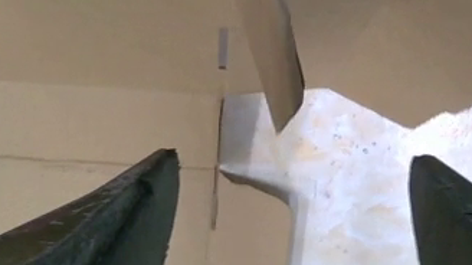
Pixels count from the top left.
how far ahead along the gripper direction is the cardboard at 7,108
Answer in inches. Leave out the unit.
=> 5.8
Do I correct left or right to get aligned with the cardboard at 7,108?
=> left
